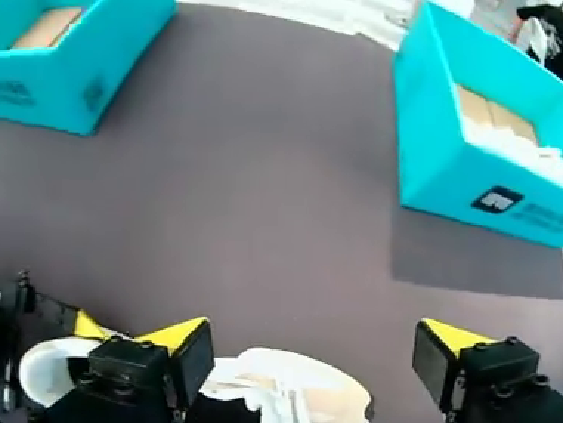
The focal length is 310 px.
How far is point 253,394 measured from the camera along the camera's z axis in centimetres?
19.2

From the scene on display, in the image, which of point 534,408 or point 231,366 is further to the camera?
point 231,366

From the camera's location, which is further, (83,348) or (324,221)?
(324,221)

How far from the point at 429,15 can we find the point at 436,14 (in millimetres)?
62

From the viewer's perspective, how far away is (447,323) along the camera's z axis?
312 mm

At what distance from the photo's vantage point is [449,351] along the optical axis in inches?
3.11

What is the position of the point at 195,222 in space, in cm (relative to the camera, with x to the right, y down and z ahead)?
(-9.2, 1.2, 32.4)

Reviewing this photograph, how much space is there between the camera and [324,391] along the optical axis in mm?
213

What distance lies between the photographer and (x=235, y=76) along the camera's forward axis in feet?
1.354

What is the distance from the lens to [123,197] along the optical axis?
32.2 centimetres

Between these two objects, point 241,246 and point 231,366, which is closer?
point 231,366

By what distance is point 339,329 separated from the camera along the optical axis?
30.0 centimetres

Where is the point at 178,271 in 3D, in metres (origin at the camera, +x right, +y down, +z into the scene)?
(-0.106, 0.060, 0.301)

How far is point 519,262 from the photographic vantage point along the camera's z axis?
1.188ft

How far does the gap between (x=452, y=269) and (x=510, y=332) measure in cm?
13.6

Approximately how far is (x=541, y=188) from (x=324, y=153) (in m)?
0.274

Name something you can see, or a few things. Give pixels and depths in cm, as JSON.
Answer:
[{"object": "sneaker", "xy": [309, 405], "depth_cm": 20.1}]

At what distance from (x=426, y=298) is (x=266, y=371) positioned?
0.699 feet
